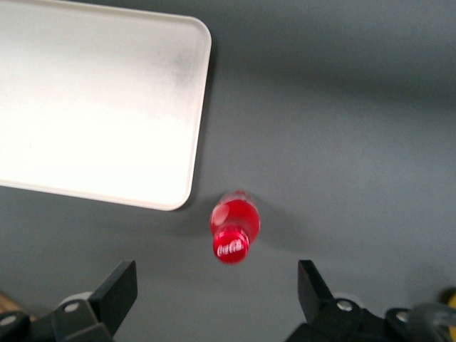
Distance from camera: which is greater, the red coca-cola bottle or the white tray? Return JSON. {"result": "white tray"}
